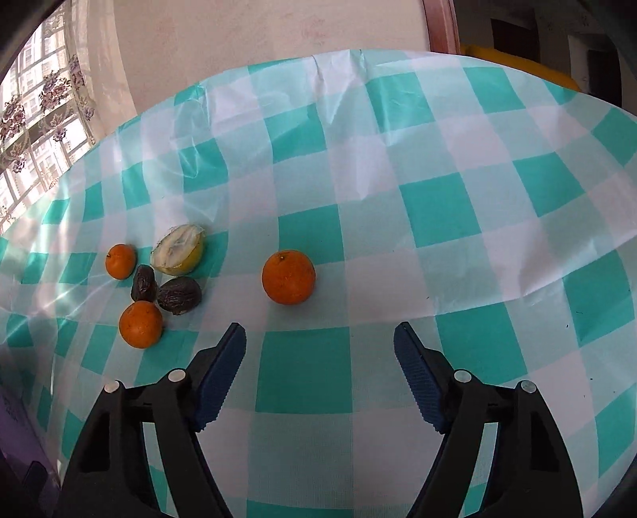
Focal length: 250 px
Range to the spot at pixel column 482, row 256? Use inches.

Approximately 6.2 inches

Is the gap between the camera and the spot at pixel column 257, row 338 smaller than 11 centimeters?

No

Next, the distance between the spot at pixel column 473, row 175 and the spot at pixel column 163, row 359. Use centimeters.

Approximately 29.5 centimeters

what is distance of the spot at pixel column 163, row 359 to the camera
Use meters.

Approximately 0.154 meters

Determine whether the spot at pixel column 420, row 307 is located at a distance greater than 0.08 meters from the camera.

Yes

